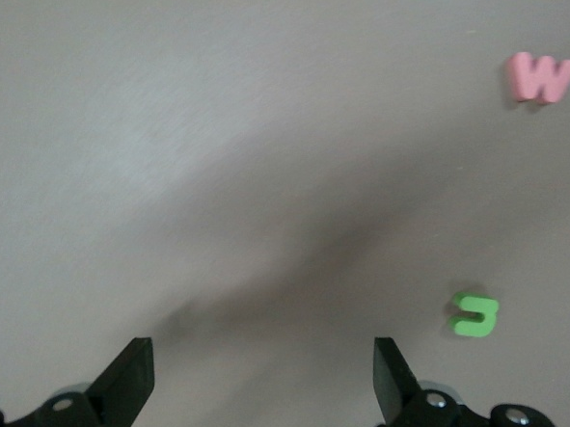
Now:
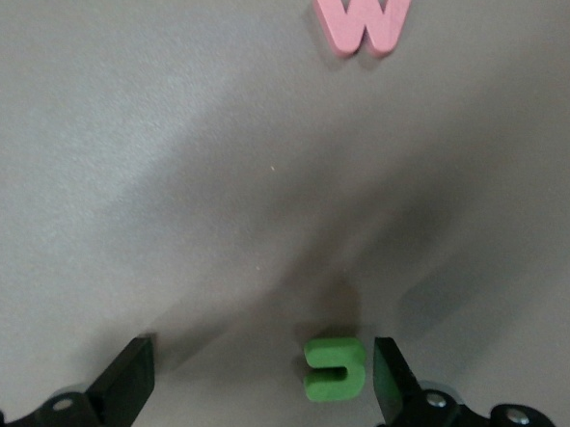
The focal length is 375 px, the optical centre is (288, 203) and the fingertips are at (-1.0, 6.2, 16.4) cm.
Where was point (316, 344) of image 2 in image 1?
[467, 295]
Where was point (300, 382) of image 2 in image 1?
[445, 320]
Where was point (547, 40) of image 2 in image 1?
out of view
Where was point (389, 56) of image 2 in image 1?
[549, 105]
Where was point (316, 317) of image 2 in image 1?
[470, 276]
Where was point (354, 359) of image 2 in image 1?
[491, 308]
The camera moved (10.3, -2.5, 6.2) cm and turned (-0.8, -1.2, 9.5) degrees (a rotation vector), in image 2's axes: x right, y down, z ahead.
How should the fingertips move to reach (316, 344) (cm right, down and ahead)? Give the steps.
Same point in image 1: (467, 295)
Lens distortion: small
Without the rotation = (467, 295) rotated by (0.8, 1.2, -9.5) degrees = (489, 259)
Shift in x = 489 - 316 = 173 px
Pixels from centre = 489 - 288 = 201 px
Depth = (focal length * move right - pixels from centre * move ahead) / shift = (375 * 10.3 - 201 * 6.2) / 173 = (3862.5 - 1246.2) / 173 = 2616.3 / 173 = 15.1 cm
Right of the camera = (x - centre x) * depth / focal length = (316 - 288) * 15.1 / 375 = 1.1 cm
Down from the camera = (y - centre y) * depth / focal length = (344 - 203) * 15.1 / 375 = 5.7 cm
From the fingertips = (right, down, depth) - fingertips = (1.1, 5.7, 15.1) - (-1.0, 6.2, 16.4) = (2.1, -0.5, -1.3) cm
Between the fingers? maybe
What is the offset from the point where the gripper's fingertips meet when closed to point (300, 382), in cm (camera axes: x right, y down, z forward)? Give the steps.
Same point in image 1: (445, 320)
Lens distortion: small
Without the rotation = (445, 320) rotated by (0.8, 1.2, -9.5) degrees = (471, 287)
Shift in x = 471 - 300 = 171 px
Pixels from centre = 471 - 288 = 183 px
Depth = (focal length * move right - pixels from centre * move ahead) / shift = (375 * 10.3 - 183 * 6.2) / 171 = (3862.5 - 1134.6) / 171 = 2727.9 / 171 = 16.0 cm
Right of the camera = (x - centre x) * depth / focal length = (300 - 288) * 16.0 / 375 = 0.5 cm
Down from the camera = (y - centre y) * depth / focal length = (382 - 203) * 16.0 / 375 = 7.6 cm
From the fingertips = (right, down, depth) - fingertips = (0.5, 7.6, 16.0) - (-1.0, 6.2, 16.4) = (1.5, 1.4, -0.4) cm
Between the fingers? maybe
